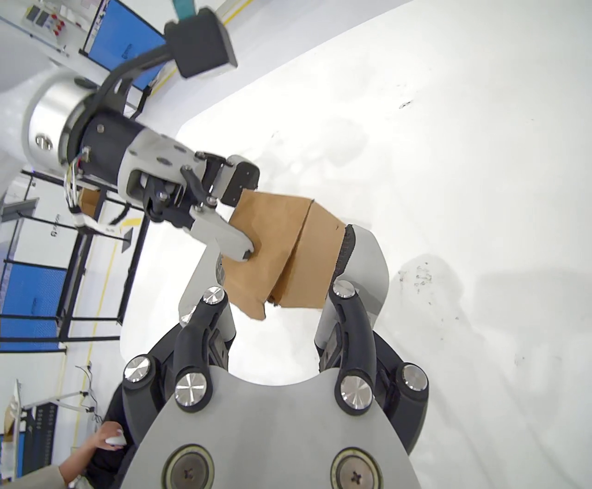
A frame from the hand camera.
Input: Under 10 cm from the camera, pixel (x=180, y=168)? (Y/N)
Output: N.
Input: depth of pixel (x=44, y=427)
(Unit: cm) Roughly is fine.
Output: 213 cm.
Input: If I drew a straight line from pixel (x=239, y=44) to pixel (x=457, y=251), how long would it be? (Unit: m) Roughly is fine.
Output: 2.69 m.
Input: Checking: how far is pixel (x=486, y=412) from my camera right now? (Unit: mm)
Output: 124 mm.
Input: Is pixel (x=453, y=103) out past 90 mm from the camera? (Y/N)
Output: Y.
